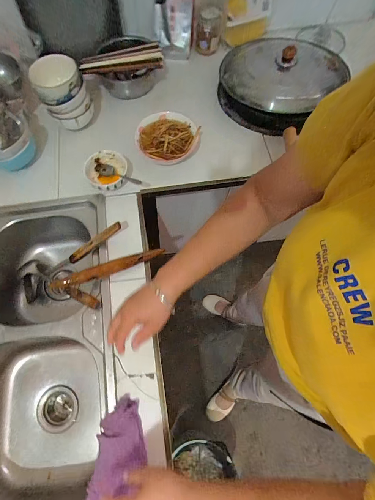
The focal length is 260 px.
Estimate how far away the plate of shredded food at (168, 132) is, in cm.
71.1
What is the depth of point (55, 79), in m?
0.634
